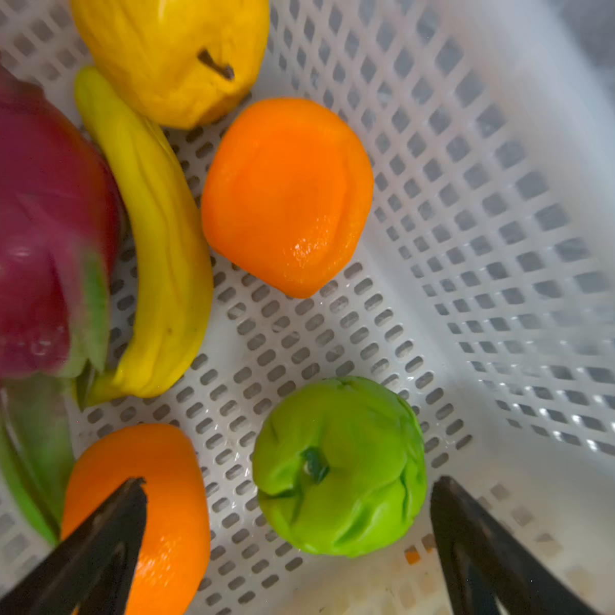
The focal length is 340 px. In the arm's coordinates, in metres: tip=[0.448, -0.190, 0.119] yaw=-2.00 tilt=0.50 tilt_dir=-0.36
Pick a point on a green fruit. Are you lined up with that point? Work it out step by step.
Green fruit: at (339, 465)
Spot straight below the gripper: (290, 439)
Gap right in the picture ~ 0.018 m
Gap up in the picture ~ -0.006 m
Picture right, in the arm's axes = (cos(yaw), sin(yaw)) = (cos(-2.00), sin(-2.00)) = (-0.416, -0.909)
Picture up, in the arm's axes = (-sin(yaw), cos(yaw)) = (0.909, -0.416)
Move = gap right * picture right + gap up * picture up = 0.018 * (-0.416, -0.909) + (-0.006) * (0.909, -0.416) = (-0.013, -0.014) m
Target = tip + move = (0.448, -0.190) + (-0.013, -0.014) = (0.435, -0.204) m
Length of the move = sqrt((-0.013)**2 + (-0.014)**2) = 0.019 m
Lined up (within 0.02 m)? 0.019 < 0.02, so yes
